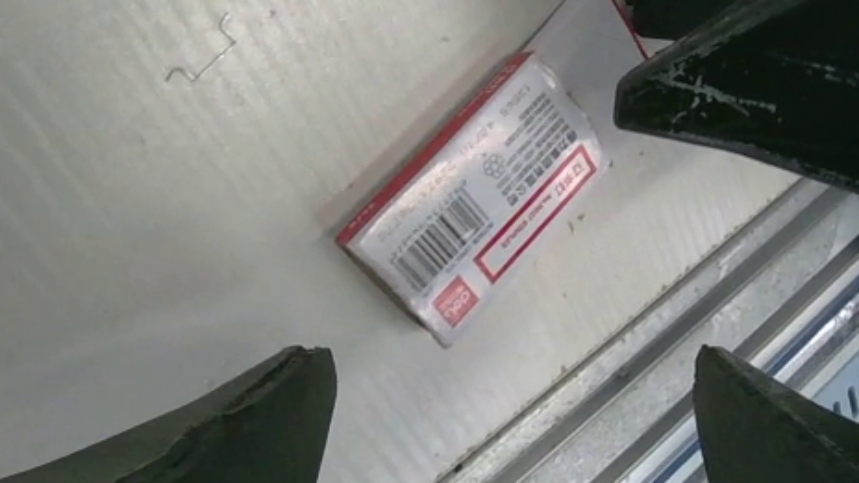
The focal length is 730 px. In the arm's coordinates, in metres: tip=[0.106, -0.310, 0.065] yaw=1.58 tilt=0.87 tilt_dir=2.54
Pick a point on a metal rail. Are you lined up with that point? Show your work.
Metal rail: at (656, 432)
Spot straight below the gripper: (429, 322)
Gap right in the picture ≈ 0.097 m
Gap up in the picture ≈ -0.059 m
Picture right, in the arm's axes = (cos(yaw), sin(yaw)) = (cos(1.58), sin(1.58)) = (-0.009, 1.000)
Picture up, in the arm's axes = (-sin(yaw), cos(yaw)) = (-1.000, -0.009)
Move = gap right × picture right + gap up × picture up = 0.097 × (-0.009, 1.000) + (-0.059) × (-1.000, -0.009) = (0.058, 0.098) m
Goal = tip + move = (0.106, -0.310) + (0.058, 0.098) = (0.164, -0.212) m
Distance to move = √(0.058² + 0.098²) = 0.114 m
Lined up (within 0.02 m)? 0.114 ≥ 0.02, so no
